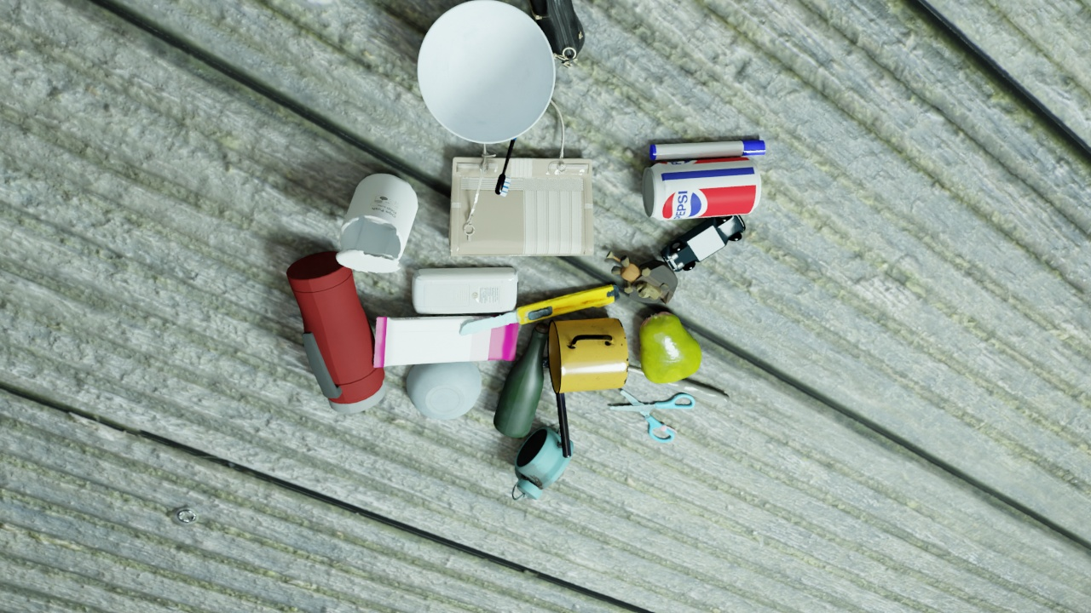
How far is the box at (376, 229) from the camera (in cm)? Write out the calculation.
Opposite edges: (391, 174), (360, 271)
Real size across the line of sight ≈ 11.8 cm
Size in the image = √((391 − 360)² + (271 − 174)²) = 102 px
Focal length ≈ 780 px
Distance = focal length × real size / size in the image = 780 × 11.8 / 102 = 90.2 cm
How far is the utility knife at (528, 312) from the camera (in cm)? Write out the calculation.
Opposite edges: (459, 330), (618, 292)
Real size across the line of sight ≈ 21.8 cm
Size in the image = √((618 − 459)² + (330 − 292)²) = 163 px
Distance = focal length × real size / size in the image = 780 × 21.8 / 163 = 104.3 cm
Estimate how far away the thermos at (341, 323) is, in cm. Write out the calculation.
Opposite edges: (312, 254), (358, 412)
Real size across the line of sight ≈ 20.9 cm
Size in the image = √((358 − 312)² + (412 − 254)²) = 165 px
Distance = focal length × real size / size in the image = 780 × 20.9 / 165 = 98.8 cm
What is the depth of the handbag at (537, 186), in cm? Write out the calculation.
Opposite edges: (552, 101), (552, 256)
Real size across the line of sight ≈ 18.6 cm
Size in the image = 256 − 101 = 155 px
Distance = focal length × real size / size in the image = 780 × 18.6 / 155 = 93.6 cm
